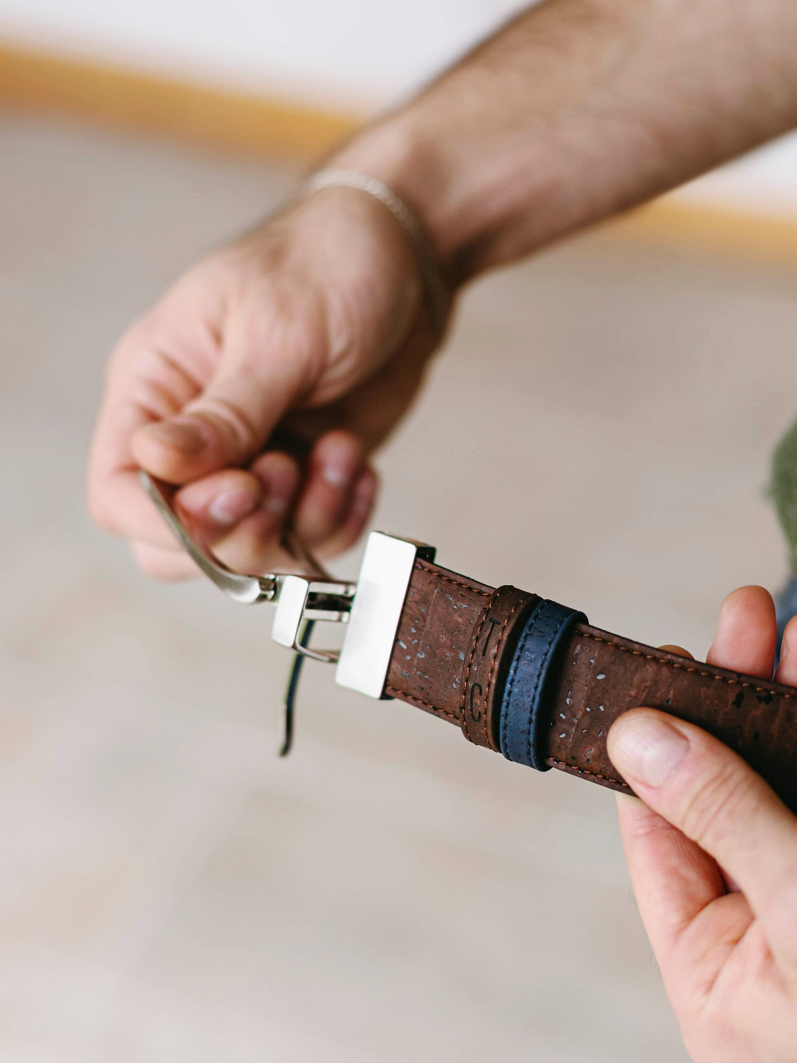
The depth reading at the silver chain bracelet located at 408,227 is 490 mm.
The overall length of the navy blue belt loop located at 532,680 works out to 35 mm.
